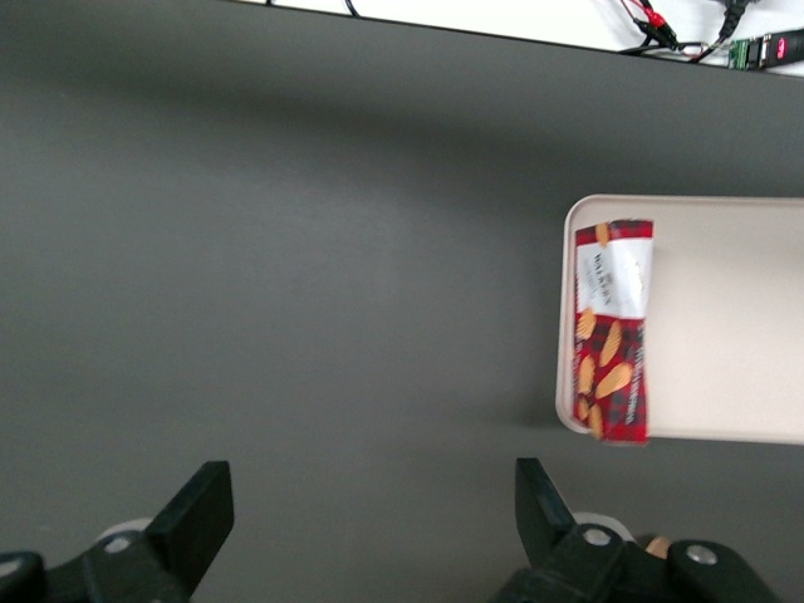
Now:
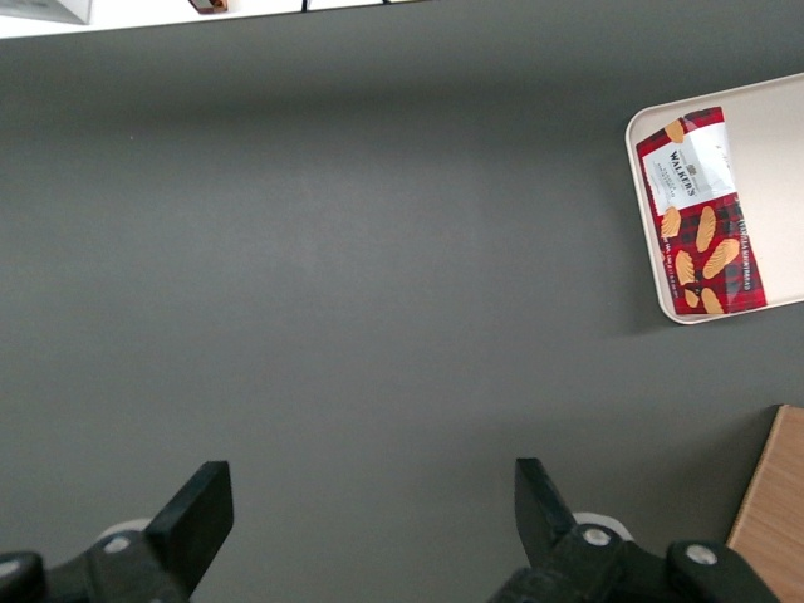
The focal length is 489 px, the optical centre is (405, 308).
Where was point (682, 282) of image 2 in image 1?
[581, 388]
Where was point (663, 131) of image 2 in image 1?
[595, 229]
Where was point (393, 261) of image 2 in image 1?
[297, 289]
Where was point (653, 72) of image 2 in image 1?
[614, 158]
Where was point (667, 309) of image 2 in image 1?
[562, 410]
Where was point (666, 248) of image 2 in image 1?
[578, 347]
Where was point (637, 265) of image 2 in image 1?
[545, 356]
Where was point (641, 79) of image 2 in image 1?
[599, 162]
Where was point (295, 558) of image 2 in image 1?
hidden
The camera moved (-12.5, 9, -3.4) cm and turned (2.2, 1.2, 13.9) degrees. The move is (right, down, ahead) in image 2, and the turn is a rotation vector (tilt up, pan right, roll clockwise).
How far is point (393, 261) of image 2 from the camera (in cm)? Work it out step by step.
Same point in image 1: (297, 289)
Lens distortion: small
Corrected for the turn = (297, 289) rotated by (-2.2, -1.2, -13.9) degrees = (287, 335)
Shift in x = 287 − 393 = -106 px
Pixels from centre = 287 − 405 = -118 px
Depth = (focal length × move right − pixels from centre × move ahead) ÷ shift = (489 × (-12.5) − (-118) × (-3.4)) ÷ (-106) = (-6112.5 − 401.2) ÷ (-106) = -6513.7 ÷ (-106) = 61.4 cm
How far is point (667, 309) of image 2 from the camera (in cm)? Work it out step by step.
Same point in image 1: (562, 410)
Lens distortion: small
Corrected for the turn = (562, 410) rotated by (-2.2, -1.2, -13.9) degrees = (574, 389)
Shift in x = 574 − 667 = -93 px
Pixels from centre = 574 − 405 = 169 px
Depth = (focal length × move right − pixels from centre × move ahead) ÷ shift = (489 × (-12.5) − 169 × (-3.4)) ÷ (-93) = (-6112.5 − (-574.6)) ÷ (-93) = -5537.9 ÷ (-93) = 59.5 cm
